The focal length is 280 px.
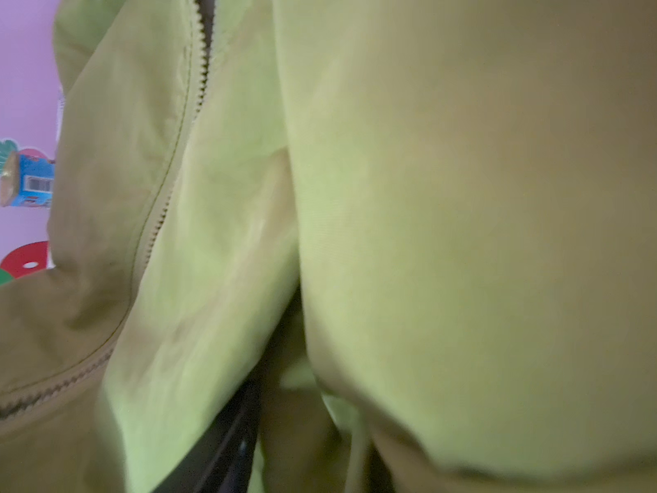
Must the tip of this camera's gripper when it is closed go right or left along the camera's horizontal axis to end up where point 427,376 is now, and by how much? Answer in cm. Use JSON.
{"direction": "right", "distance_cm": 2.3}

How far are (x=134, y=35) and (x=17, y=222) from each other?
544 millimetres

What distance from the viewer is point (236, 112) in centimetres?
8.5

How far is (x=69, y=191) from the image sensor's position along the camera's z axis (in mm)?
152

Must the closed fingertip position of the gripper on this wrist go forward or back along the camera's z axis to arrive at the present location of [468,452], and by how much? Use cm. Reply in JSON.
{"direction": "back", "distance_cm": 3.3}

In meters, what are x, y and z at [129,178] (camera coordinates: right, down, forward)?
(-0.094, -0.030, 0.132)

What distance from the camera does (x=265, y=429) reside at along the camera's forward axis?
0.295 ft

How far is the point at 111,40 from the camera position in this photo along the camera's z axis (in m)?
0.13

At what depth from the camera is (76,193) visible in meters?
0.15

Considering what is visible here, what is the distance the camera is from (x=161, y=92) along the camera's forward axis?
12.2 centimetres

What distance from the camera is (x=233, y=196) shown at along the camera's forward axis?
0.09 metres

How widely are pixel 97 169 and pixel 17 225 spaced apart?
511 millimetres

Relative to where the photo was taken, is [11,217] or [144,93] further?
[11,217]

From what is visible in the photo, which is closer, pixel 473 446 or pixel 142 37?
pixel 473 446

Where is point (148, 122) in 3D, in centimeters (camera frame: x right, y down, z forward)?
(-8.1, -5.2, 12.5)

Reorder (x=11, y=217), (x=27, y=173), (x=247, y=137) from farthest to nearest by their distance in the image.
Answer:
(x=11, y=217) > (x=27, y=173) > (x=247, y=137)

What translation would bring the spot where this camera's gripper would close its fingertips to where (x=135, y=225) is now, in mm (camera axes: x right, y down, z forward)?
(-93, -58, 38)

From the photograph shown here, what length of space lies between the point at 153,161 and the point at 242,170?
6.6 centimetres

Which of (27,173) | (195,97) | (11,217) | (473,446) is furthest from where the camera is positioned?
(11,217)

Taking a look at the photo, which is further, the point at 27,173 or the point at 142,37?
the point at 27,173

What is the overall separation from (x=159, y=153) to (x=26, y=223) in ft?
1.82

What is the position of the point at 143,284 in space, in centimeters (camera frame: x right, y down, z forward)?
(-7.6, 1.5, 11.6)

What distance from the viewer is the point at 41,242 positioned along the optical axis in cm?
49.0

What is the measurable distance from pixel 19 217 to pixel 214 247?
60.1 centimetres

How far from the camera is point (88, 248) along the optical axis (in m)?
0.15

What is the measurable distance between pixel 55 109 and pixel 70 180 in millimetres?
491

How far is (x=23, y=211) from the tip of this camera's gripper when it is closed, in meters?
0.64
